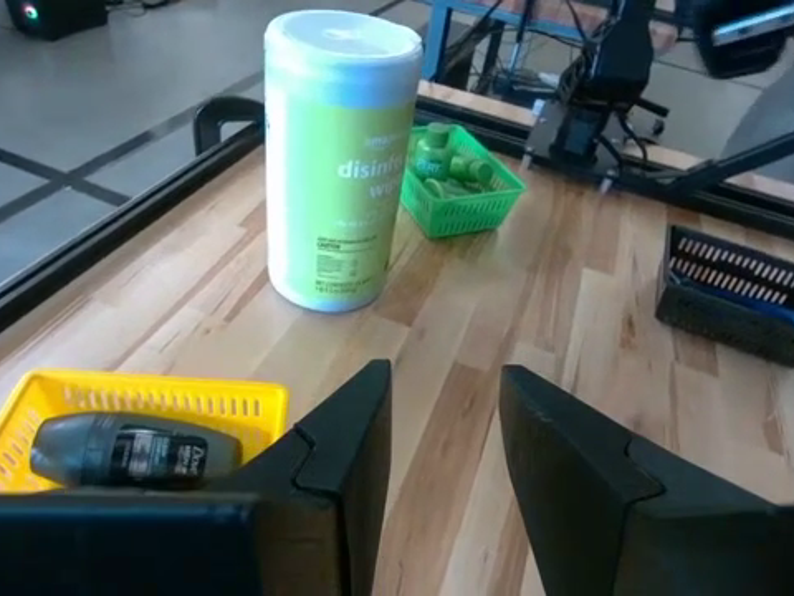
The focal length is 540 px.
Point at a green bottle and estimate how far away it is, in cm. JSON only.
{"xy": [434, 154], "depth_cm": 55.2}
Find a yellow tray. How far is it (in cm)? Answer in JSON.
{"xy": [235, 406], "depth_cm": 33.1}
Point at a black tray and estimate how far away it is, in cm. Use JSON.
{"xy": [717, 273], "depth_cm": 55.1}
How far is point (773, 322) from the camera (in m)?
0.460
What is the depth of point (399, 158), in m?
0.388
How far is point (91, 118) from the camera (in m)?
2.464
